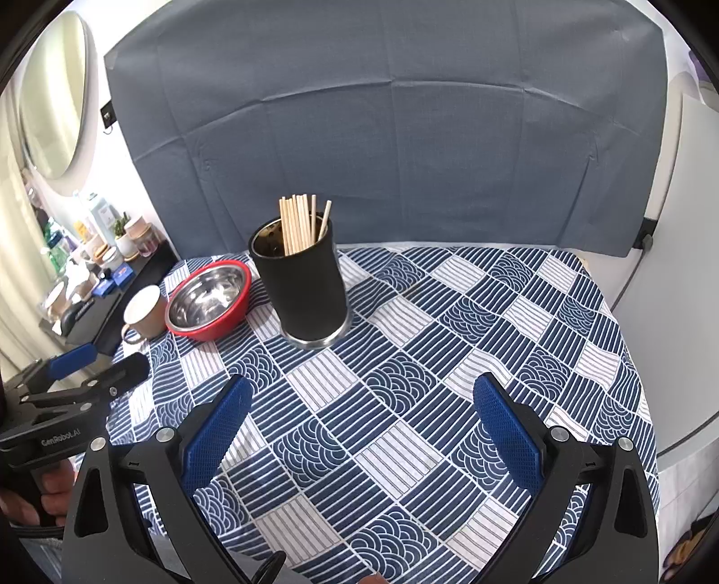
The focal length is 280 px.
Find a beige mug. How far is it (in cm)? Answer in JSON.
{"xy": [143, 311], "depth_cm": 41.1}
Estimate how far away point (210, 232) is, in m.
0.56
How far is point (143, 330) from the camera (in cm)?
41.3
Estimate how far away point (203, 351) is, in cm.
41.7
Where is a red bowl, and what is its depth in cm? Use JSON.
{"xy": [223, 325], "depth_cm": 39.1}
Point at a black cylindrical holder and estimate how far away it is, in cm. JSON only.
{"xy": [303, 282], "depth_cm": 32.1}
